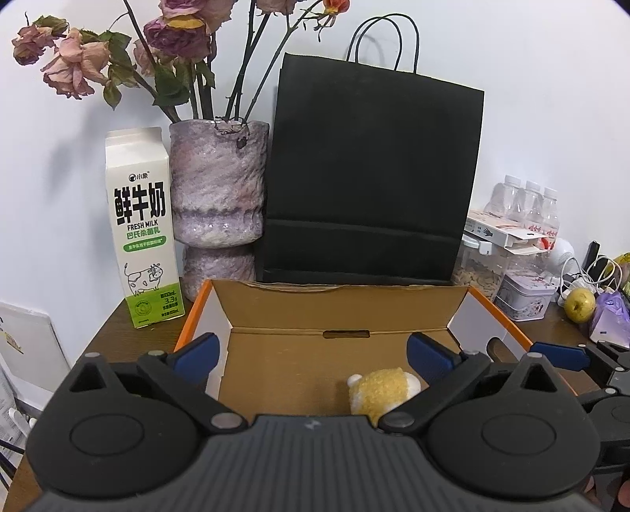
> Given pixel 254,432 and pixel 99,194, return the one closer to the camera.
A: pixel 254,432 B: pixel 99,194
A
> Would you say pixel 222,72 sits under 20 centimetres away from the camera?
A: No B: Yes
A
> Which is the more faraway one, pixel 526,305 or pixel 354,404?
A: pixel 526,305 B: pixel 354,404
A
> Camera-to-pixel 473,193 range?
A: 13.3 centimetres B: 24.7 centimetres C: 7.2 centimetres D: 46.0 centimetres
D
> Distance of pixel 291,50 from the lens?
A: 34.8 centimetres B: 16.8 centimetres
A
